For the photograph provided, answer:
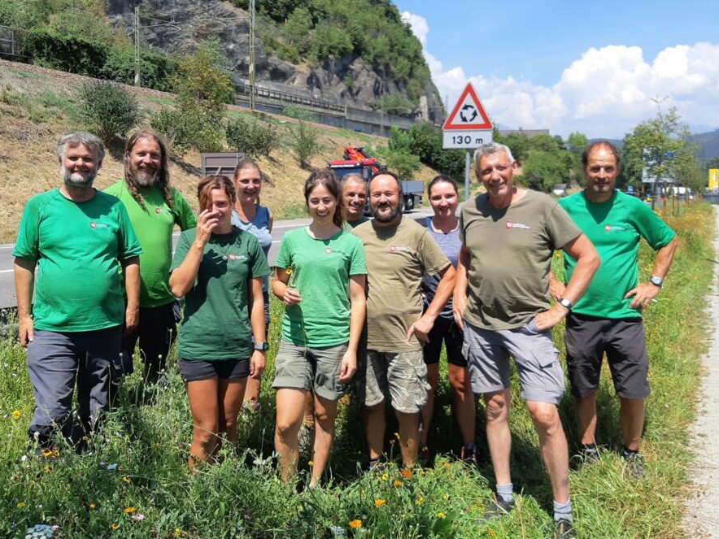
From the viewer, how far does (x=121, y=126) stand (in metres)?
25.4

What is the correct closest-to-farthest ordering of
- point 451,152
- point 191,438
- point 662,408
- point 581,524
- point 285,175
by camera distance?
point 581,524 < point 191,438 < point 662,408 < point 285,175 < point 451,152

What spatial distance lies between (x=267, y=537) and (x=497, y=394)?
1.44 metres

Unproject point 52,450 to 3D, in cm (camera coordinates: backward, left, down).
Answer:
(-302, 155, 92)

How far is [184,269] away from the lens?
3205 mm

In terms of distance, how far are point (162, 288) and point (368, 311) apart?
1.32 meters

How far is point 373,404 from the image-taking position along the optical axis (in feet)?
11.9

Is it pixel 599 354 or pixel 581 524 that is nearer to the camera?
pixel 581 524

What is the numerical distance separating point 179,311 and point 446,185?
204 cm

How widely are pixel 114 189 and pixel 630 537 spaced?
3556mm

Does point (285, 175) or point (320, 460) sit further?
point (285, 175)

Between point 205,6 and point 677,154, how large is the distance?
216 feet

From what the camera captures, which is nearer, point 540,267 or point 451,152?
point 540,267

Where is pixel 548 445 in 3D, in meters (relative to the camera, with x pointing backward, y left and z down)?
(-3.09, -0.97, 0.91)

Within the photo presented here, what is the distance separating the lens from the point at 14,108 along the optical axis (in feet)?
76.5

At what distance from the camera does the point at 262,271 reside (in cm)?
351

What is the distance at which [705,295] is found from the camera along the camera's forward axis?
9726 mm

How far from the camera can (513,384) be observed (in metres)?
5.21

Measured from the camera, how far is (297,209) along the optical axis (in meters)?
29.3

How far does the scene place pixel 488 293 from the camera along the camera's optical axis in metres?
3.26

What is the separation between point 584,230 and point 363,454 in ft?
6.97

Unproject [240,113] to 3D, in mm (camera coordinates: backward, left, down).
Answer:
(-41072, 8172, -10711)

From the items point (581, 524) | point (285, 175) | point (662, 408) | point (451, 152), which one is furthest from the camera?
point (451, 152)
